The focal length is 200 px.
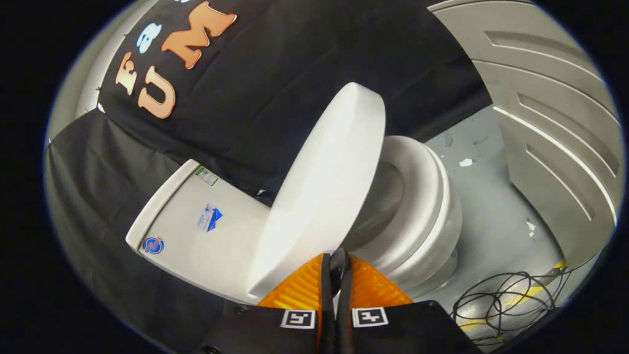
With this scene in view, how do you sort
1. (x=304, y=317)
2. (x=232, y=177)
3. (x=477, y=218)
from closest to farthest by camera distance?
(x=304, y=317) → (x=477, y=218) → (x=232, y=177)

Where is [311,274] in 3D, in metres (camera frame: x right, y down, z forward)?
(-0.003, 0.071, 0.113)

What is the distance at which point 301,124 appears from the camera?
3.352 feet

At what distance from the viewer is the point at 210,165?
126.3cm

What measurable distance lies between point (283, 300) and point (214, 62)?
1.15m

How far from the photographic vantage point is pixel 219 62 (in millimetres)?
781

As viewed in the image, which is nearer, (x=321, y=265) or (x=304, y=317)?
(x=304, y=317)

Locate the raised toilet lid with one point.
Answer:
[323,185]

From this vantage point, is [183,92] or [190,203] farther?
[183,92]

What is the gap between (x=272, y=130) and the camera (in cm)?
106.5

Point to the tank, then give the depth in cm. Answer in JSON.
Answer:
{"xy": [194, 234], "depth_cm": 42.4}

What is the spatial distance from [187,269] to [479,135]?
47.30 inches

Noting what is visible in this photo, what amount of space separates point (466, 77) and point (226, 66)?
1245mm

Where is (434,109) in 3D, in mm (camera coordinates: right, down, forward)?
(623, -410, 865)

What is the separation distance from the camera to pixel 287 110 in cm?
97.0

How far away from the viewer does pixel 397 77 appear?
2.577 feet

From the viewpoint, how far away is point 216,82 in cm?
86.3

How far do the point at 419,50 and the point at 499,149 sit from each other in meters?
0.63

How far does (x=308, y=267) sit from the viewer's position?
0.12 metres
